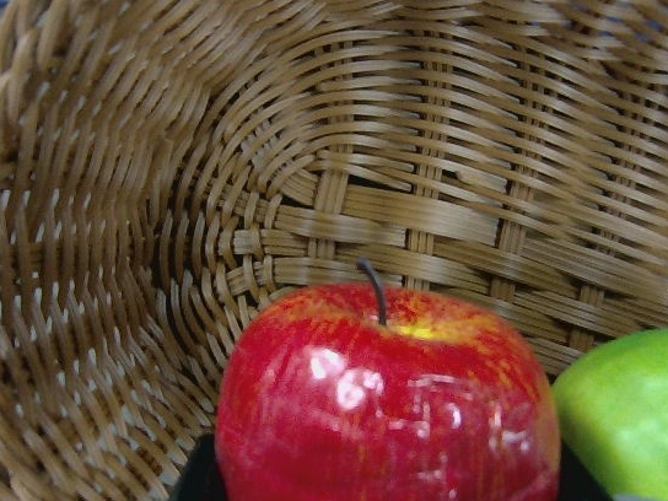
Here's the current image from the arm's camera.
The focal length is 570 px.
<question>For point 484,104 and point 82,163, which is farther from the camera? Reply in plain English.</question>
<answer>Between point 484,104 and point 82,163, the more distant from the lens is point 484,104.</answer>
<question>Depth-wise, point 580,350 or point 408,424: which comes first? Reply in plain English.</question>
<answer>In this photo, of point 580,350 and point 408,424, the one closer to the camera is point 408,424.</answer>
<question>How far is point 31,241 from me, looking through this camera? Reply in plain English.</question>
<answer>The distance from the camera to point 31,241 comes out to 145 mm.</answer>
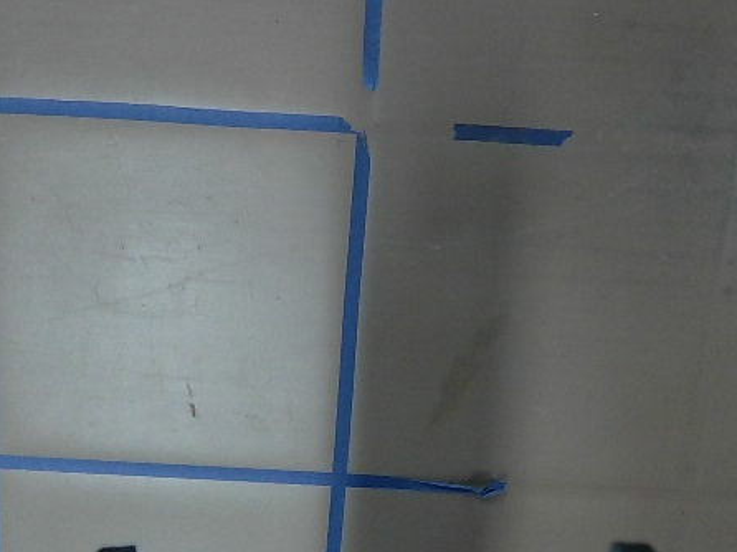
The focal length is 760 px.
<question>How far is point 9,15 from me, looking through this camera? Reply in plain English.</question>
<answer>The distance from the camera to point 9,15 comes out to 451 mm.</answer>
